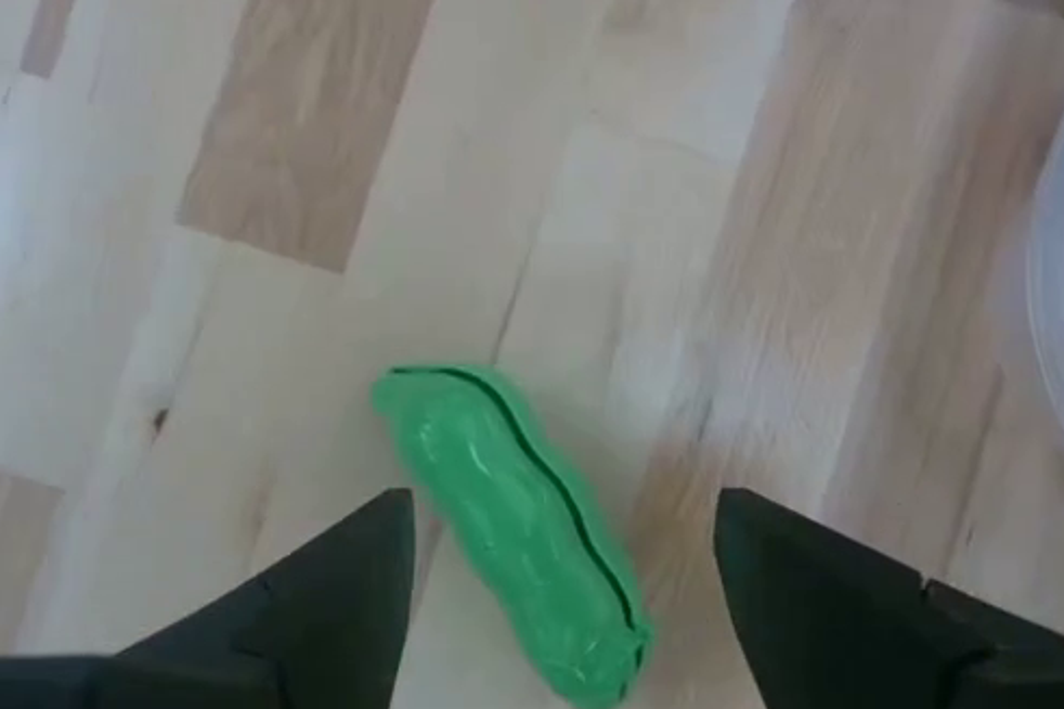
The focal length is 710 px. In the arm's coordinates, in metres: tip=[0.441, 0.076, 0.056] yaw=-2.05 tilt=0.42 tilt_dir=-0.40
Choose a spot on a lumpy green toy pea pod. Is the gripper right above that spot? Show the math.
Lumpy green toy pea pod: pixel (510, 532)
Spot straight below the gripper: (557, 492)
Gap right in the image ≈ -0.010 m
Gap up in the image ≈ -0.009 m
Image right, in the arm's axes = (cos(yaw), sin(yaw)) = (cos(-2.05), sin(-2.05)) = (-0.461, -0.887)
Image up, in the arm's axes = (-sin(yaw), cos(yaw)) = (0.887, -0.461)
Move = gap right × image right + gap up × image up = -0.010 × (-0.461, -0.887) + (-0.009) × (0.887, -0.461) = (-0.003, 0.013) m
New position = tip + move = (0.441, 0.076) + (-0.003, 0.013) = (0.438, 0.089) m
Distance to move = √((-0.003)² + 0.013²) = 0.013 m
Lined up (within 0.02 m)? 0.013 < 0.02, so yes
